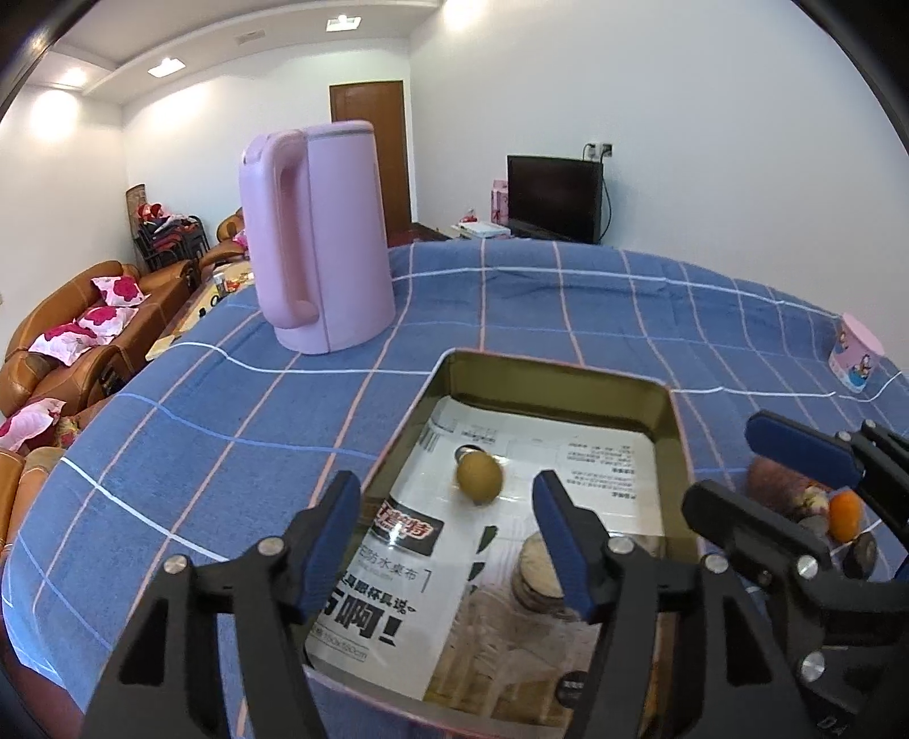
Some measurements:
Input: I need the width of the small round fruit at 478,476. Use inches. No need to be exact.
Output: That'd be about 1 in.
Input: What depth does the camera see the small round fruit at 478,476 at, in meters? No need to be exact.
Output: Maybe 0.17 m.
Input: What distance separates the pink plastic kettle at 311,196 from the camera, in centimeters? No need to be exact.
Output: The pink plastic kettle at 311,196 sits about 24 cm away.
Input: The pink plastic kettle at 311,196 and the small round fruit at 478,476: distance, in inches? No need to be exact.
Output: Best guess: 10 in.
